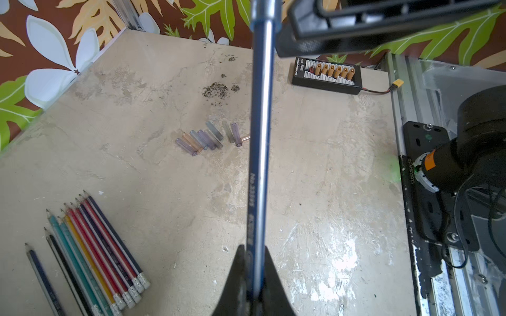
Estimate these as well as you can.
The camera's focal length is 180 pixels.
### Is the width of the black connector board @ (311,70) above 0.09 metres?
nope

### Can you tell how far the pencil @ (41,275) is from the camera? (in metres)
Roughly 0.241 metres from the viewpoint.

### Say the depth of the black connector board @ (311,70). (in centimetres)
Around 38.9 centimetres.

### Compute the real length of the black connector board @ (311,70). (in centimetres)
Around 14.2 centimetres long.

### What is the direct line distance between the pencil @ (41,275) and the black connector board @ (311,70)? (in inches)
Around 21.7 inches.

